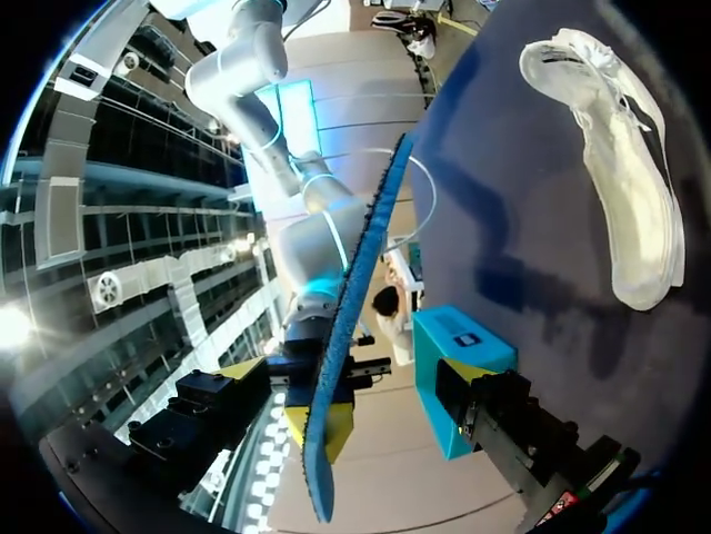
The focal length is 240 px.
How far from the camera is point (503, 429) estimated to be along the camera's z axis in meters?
0.046

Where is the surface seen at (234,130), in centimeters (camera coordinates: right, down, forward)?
(-23.9, -28.7, 36.7)

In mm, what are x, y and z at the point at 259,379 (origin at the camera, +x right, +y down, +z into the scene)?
(-42, 48, 91)

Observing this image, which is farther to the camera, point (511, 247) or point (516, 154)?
point (511, 247)

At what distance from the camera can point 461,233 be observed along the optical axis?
0.586 meters

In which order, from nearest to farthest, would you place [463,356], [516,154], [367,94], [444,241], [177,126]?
[516,154], [463,356], [444,241], [367,94], [177,126]

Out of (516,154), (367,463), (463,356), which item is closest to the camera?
(516,154)

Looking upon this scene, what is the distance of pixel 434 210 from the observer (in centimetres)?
74.7

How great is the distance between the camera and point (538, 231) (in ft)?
0.949

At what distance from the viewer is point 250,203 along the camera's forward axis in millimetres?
6316

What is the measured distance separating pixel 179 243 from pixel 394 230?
457.9cm

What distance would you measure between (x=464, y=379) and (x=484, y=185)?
477 millimetres

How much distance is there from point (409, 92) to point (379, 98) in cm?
33.4

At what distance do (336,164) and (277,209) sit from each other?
75.7 centimetres

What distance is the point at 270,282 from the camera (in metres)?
6.561

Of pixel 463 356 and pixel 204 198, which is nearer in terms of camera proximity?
pixel 463 356

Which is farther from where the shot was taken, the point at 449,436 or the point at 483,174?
the point at 449,436

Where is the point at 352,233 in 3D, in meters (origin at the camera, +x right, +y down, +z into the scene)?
(-0.001, -0.059, 0.345)

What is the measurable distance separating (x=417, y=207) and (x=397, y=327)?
45.01 inches

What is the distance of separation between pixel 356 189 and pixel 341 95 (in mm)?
994

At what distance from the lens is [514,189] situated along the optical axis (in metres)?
0.326

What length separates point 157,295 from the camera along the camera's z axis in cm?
323.7

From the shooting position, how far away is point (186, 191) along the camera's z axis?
3.982 m
